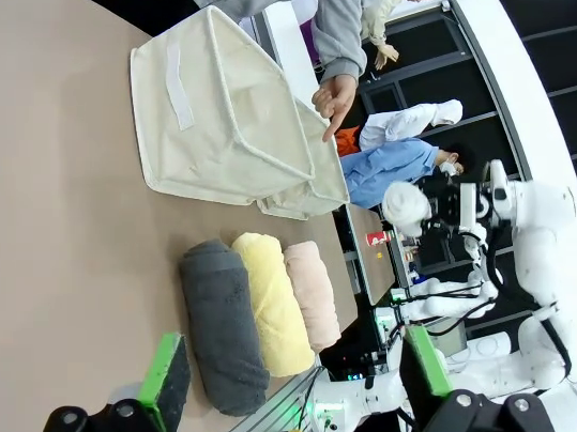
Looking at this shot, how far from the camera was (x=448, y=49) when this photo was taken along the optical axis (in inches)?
153.32

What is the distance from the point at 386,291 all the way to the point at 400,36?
3.114 m

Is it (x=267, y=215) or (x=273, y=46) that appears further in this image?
(x=273, y=46)

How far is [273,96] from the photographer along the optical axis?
0.703 meters

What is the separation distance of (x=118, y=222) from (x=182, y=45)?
9.46 inches

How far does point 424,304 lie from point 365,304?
358mm

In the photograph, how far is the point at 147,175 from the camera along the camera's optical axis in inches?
17.84

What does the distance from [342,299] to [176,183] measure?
730 millimetres

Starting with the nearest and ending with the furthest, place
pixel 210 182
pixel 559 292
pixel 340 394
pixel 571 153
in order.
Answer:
pixel 210 182 → pixel 559 292 → pixel 340 394 → pixel 571 153

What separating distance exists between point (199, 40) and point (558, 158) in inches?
161.18

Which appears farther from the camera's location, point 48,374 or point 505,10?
point 505,10

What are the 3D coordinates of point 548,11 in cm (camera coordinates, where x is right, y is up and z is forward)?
(294.6, 237.3, 327.4)

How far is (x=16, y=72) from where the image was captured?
0.296m

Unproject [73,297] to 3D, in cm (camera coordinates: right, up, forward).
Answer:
(-19.3, -7.2, 30.6)

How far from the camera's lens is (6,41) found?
0.937 ft

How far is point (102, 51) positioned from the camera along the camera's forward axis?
42.8cm

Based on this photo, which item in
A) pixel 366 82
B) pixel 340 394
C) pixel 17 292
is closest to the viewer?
pixel 17 292

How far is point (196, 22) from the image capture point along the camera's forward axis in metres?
0.452

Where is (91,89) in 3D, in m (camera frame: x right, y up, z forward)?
(-0.228, 0.149, 0.397)

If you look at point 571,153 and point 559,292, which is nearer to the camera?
point 559,292

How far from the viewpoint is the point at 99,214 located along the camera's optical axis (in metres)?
0.365

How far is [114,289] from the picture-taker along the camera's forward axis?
357mm

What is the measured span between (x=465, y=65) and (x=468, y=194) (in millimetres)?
4009
